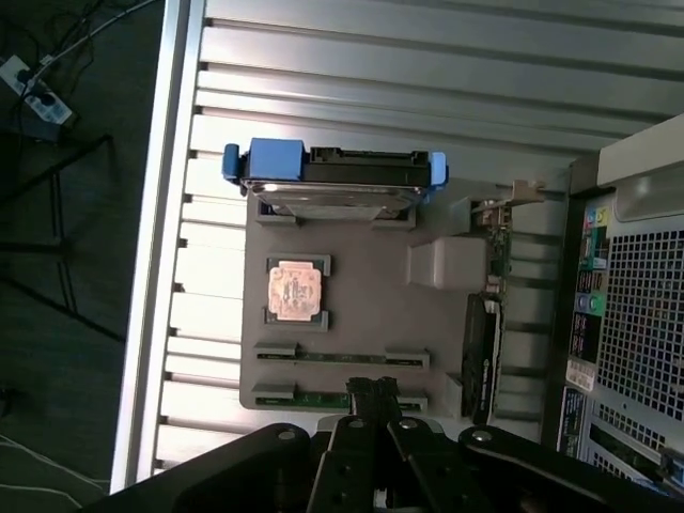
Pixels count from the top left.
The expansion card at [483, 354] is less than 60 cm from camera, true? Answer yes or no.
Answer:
yes
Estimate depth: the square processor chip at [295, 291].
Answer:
35.1 cm
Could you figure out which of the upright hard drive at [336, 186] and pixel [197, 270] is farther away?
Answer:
pixel [197, 270]
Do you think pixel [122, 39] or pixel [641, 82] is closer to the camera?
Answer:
pixel [641, 82]
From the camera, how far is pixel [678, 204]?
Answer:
25.5 cm
